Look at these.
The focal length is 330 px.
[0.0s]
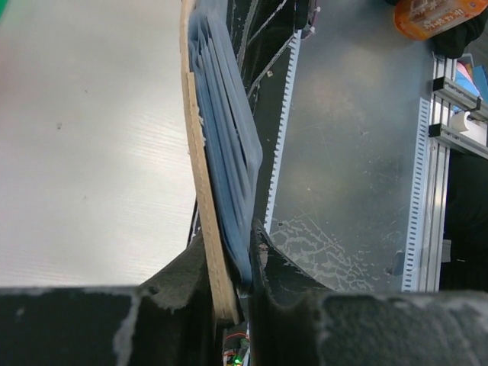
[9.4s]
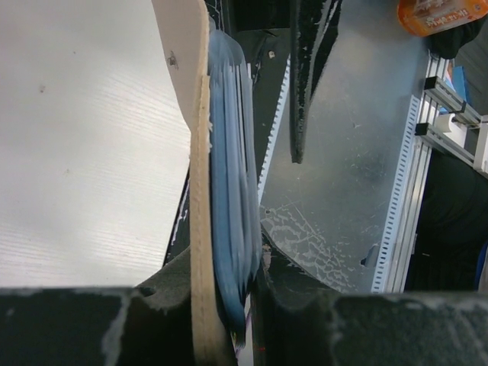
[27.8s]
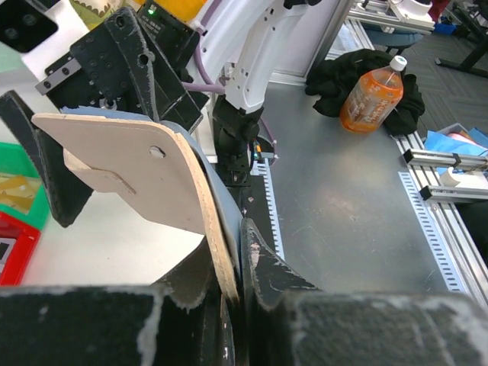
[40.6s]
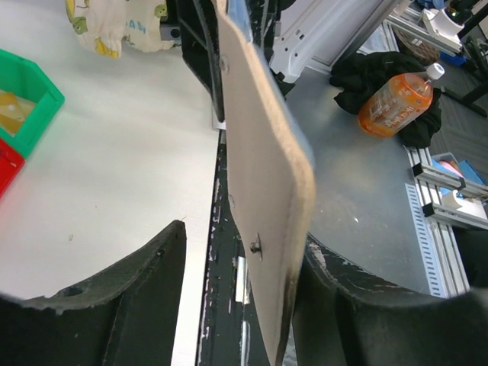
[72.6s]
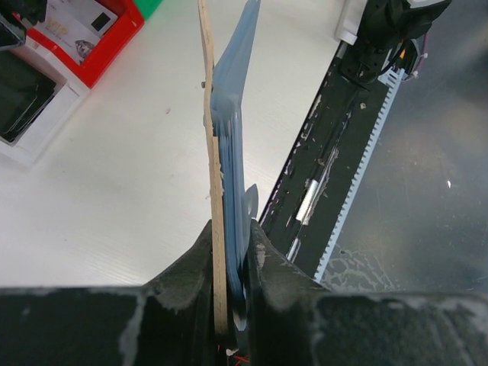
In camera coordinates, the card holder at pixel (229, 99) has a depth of 10.4 cm.
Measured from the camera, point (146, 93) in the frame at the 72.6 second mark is 45.9 cm away.
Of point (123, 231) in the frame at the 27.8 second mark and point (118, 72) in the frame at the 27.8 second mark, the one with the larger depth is point (123, 231) in the frame at the 27.8 second mark.
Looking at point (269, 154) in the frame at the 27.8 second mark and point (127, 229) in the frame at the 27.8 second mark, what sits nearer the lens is point (127, 229) in the frame at the 27.8 second mark.
